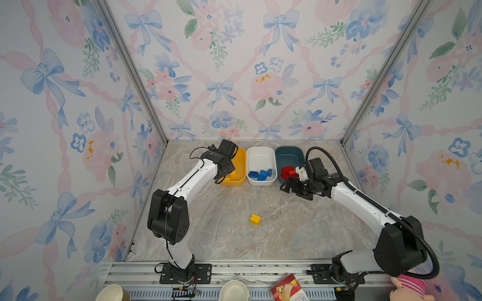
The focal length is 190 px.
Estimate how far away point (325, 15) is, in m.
0.755
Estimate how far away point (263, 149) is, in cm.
110.8
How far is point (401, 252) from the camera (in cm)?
42.4
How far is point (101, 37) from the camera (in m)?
0.719
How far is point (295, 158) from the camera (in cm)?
112.1
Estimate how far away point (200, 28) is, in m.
0.786
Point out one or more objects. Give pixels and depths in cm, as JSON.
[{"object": "blue lego brick", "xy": [262, 176], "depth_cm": 102.9}, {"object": "white plastic bin", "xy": [259, 158], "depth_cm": 113.1}, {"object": "dark teal plastic bin", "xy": [286, 156], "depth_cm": 114.6}, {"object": "aluminium rail frame", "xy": [153, 280], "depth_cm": 73.9}, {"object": "red snack box", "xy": [289, 288], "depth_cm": 69.0}, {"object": "paper cup", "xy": [113, 292], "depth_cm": 64.8}]
